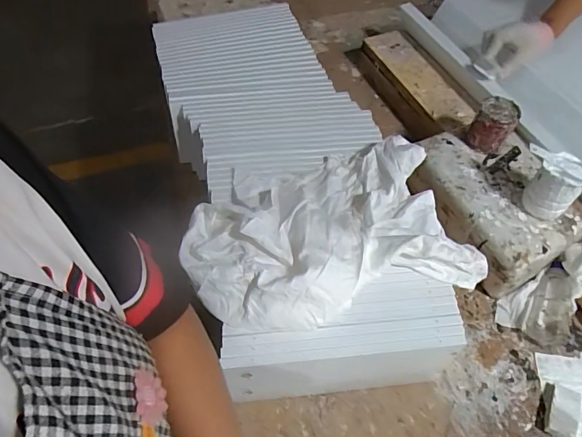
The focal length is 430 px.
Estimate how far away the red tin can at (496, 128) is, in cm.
72.1
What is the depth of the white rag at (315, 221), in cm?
56.0
